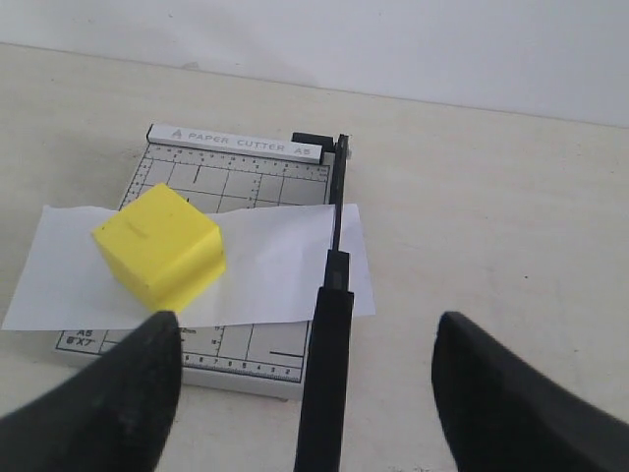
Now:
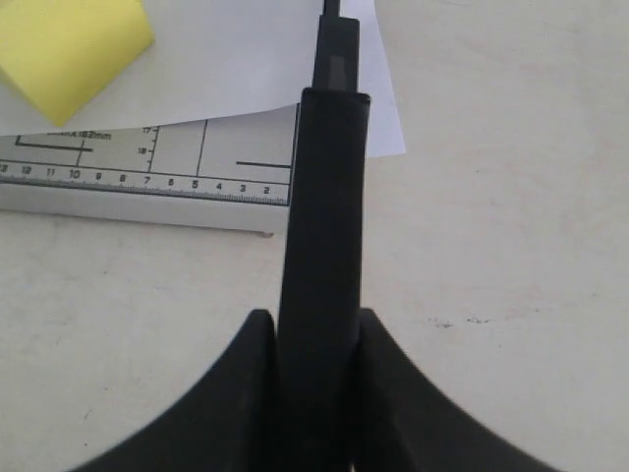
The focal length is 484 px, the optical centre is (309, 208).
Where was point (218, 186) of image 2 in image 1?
[258, 367]
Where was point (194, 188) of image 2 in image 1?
[243, 368]
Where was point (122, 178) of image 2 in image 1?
[201, 359]
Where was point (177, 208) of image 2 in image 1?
[231, 380]
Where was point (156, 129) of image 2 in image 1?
[223, 328]
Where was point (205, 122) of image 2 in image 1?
[252, 325]
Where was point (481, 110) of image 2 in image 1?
[427, 318]
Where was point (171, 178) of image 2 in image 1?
[230, 361]
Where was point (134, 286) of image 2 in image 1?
[195, 432]
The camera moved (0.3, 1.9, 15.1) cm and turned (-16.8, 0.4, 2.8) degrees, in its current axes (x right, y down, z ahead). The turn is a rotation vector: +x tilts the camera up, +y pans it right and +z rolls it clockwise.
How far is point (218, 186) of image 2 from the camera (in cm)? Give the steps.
Match in image 1: (258, 367)
Lens distortion: small
With the camera's turn undone = (258, 367) rotated by (16.8, -0.4, -2.8) degrees = (261, 222)
Shift in x = 261 - 218 = 43 px
Pixels from centre = 261 - 309 = -48 px
Depth = (focal length * move right - pixels from centre * move ahead) / shift = (484 * 0.3 - (-48) * 15.1) / 43 = (145.2 - (-724.8)) / 43 = 870 / 43 = 20.2 cm
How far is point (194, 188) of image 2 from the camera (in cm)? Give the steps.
Match in image 1: (243, 368)
Lens distortion: small
With the camera's turn undone = (243, 368) rotated by (16.8, -0.4, -2.8) degrees = (247, 224)
Shift in x = 247 - 194 = 53 px
Pixels from centre = 247 - 309 = -62 px
Depth = (focal length * move right - pixels from centre * move ahead) / shift = (484 * 0.3 - (-62) * 15.1) / 53 = (145.2 - (-936.2)) / 53 = 1081.4 / 53 = 20.4 cm
